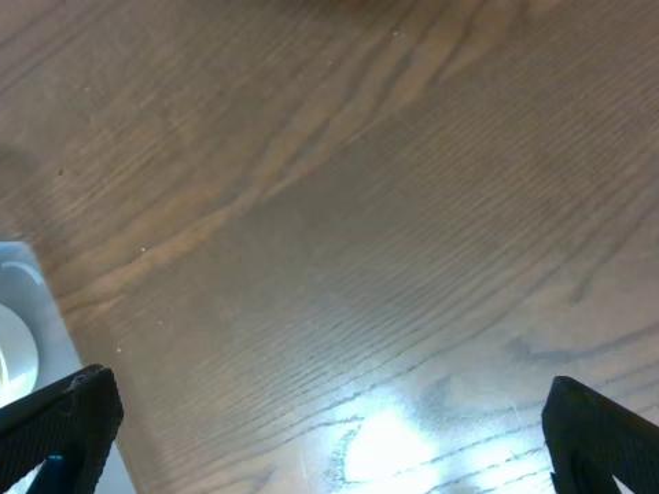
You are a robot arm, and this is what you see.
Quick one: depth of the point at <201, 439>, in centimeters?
approx. 36.1 cm
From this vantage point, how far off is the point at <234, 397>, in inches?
approx. 13.9 in
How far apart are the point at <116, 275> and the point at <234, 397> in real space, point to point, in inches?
approx. 5.4 in
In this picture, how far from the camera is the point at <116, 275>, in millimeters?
approx. 359 mm
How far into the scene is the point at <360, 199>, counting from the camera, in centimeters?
approx. 32.1 cm
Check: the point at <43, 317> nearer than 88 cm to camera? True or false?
true
